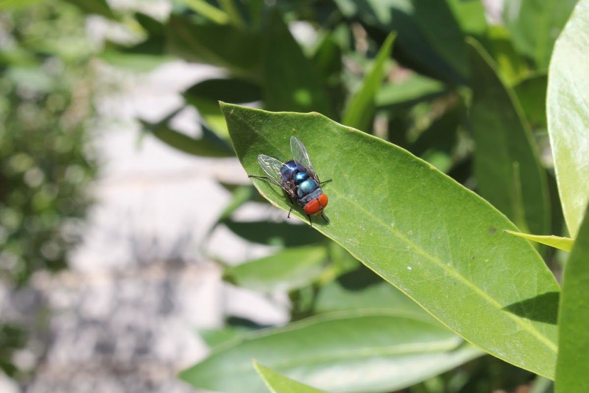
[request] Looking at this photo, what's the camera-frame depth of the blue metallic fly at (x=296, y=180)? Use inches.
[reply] 4.1 inches.
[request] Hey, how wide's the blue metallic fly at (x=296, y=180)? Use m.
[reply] 0.004 meters.
